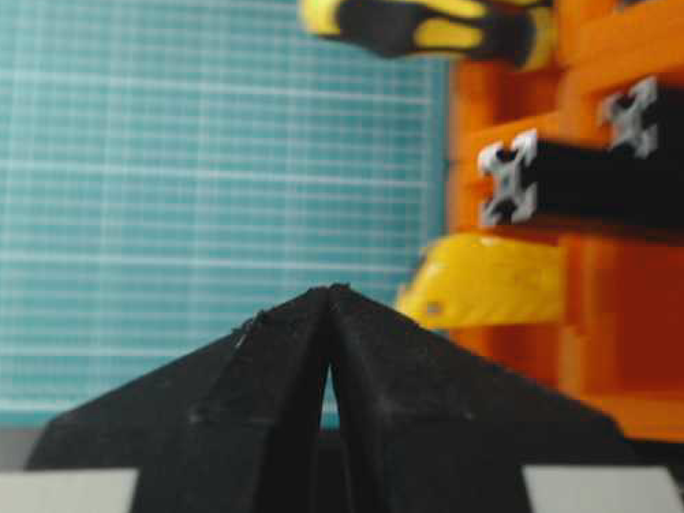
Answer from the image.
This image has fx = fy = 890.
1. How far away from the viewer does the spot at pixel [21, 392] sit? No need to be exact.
45 cm
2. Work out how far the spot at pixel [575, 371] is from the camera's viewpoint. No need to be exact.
25 cm
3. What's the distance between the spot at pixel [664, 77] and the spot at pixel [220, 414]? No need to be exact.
18 cm
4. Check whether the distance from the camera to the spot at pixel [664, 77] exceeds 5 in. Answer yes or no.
yes
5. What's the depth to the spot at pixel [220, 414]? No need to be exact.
9 cm
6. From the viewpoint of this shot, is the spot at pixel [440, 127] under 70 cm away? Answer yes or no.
yes
